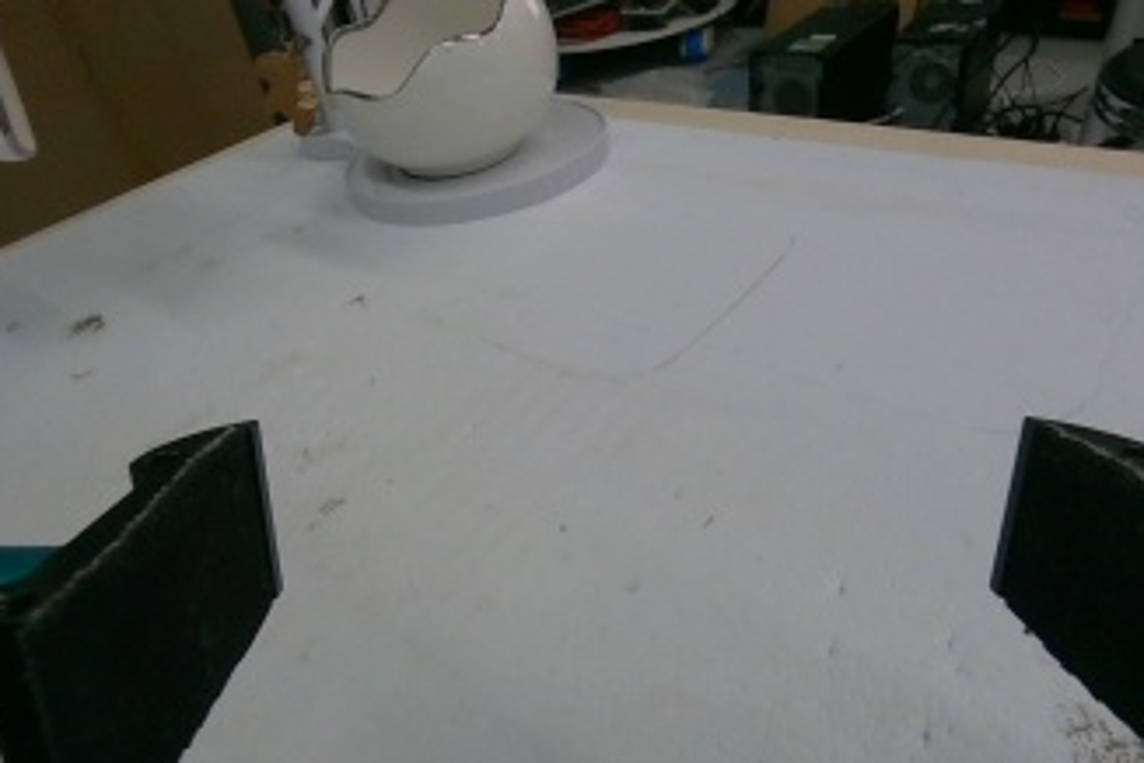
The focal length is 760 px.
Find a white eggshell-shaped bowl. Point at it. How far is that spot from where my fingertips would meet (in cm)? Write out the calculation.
Where the fingertips would meet: pixel (612, 477), depth ≈ 11.2 cm
White eggshell-shaped bowl: pixel (442, 75), depth ≈ 38.3 cm
Forward = object depth - fingertip depth = 38.3 - 11.2 = 27.1 cm
Right of the fingertips ≈ -6.4 cm
Down from the fingertips ≈ -18.3 cm
Total distance = √(forward² + right² + down²) = √(27.1² + (-6.4)² + (-18.3)²) = 33.3 cm
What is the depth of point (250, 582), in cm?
8.7
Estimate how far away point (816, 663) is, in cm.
18.8
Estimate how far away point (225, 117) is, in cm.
185.4
